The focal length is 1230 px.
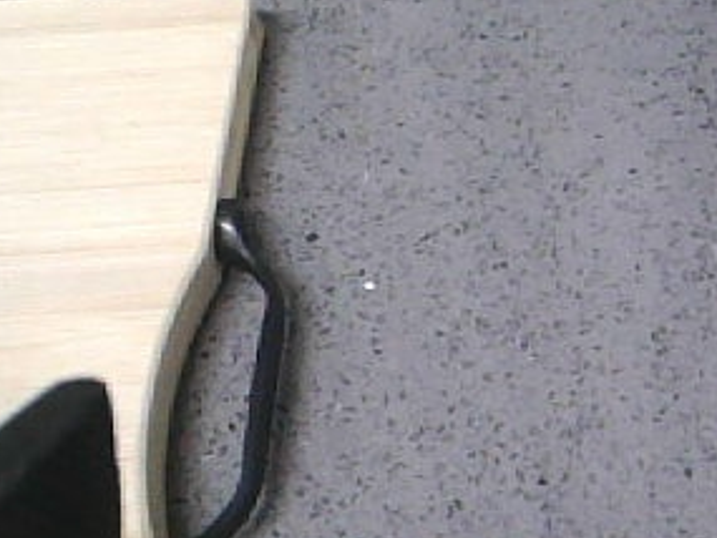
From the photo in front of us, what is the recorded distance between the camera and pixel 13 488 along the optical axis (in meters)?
0.098

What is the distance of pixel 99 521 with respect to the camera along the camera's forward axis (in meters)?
0.113

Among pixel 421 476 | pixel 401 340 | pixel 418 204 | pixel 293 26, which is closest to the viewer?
pixel 421 476

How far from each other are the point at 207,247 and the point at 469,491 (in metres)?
0.096

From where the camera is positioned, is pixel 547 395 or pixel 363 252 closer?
pixel 547 395

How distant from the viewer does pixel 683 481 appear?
29.4cm

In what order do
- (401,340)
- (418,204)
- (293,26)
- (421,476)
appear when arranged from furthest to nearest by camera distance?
(293,26), (418,204), (401,340), (421,476)

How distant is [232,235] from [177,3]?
0.090m

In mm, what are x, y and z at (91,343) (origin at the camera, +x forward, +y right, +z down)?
(328, -66, 18)

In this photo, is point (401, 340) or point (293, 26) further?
point (293, 26)

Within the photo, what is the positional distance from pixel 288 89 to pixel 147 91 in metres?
0.042

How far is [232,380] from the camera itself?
0.334 metres

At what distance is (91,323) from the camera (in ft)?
1.086

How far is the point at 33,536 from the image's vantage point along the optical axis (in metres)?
0.102

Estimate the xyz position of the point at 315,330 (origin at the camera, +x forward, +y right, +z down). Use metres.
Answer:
(0.338, -0.011, 0.016)

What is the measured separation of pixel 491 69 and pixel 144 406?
144mm

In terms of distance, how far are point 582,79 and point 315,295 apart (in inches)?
4.10

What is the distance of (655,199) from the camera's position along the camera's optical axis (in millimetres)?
338

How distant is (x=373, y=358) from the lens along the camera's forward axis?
12.96 inches

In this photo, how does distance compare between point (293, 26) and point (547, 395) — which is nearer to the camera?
point (547, 395)

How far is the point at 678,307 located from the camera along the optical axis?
319mm

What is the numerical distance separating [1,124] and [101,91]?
0.096ft

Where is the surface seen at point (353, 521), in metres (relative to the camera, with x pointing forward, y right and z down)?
(0.307, 0.000, 0.060)
